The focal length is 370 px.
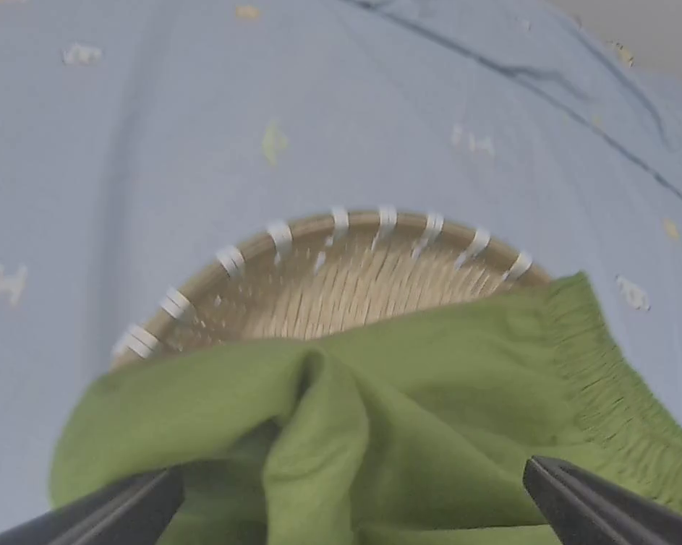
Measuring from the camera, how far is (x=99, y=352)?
0.619 feet

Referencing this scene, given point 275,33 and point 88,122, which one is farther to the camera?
point 275,33

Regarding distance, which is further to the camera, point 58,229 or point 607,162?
point 607,162

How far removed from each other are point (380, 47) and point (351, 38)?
36mm

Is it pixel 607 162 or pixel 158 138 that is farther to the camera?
pixel 607 162

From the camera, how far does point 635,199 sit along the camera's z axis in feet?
1.344

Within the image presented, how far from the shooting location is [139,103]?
0.282 m

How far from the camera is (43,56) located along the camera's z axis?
0.949 feet

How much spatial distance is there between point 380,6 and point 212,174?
14.67 inches

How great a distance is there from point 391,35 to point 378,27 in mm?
23

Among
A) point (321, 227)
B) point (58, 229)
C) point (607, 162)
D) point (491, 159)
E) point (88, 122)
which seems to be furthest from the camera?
point (607, 162)

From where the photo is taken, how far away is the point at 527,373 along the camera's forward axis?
0.486 feet

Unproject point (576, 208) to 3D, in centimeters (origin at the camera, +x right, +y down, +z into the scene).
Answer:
(25.1, -7.0, 35.6)

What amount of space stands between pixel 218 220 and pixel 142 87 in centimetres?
16.5

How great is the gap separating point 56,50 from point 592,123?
0.682 meters

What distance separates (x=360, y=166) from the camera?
0.301 m

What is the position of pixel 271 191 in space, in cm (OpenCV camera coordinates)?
(-5.1, -5.9, 26.9)

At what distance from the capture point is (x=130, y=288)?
0.692 ft

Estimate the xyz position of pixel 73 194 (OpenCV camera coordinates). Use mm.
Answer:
(-190, -57, 230)

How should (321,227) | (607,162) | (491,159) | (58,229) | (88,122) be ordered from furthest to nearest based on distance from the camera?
(607,162) > (491,159) > (88,122) > (58,229) > (321,227)

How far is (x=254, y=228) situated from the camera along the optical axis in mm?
252

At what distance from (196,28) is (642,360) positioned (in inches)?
22.13

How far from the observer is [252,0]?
0.401m
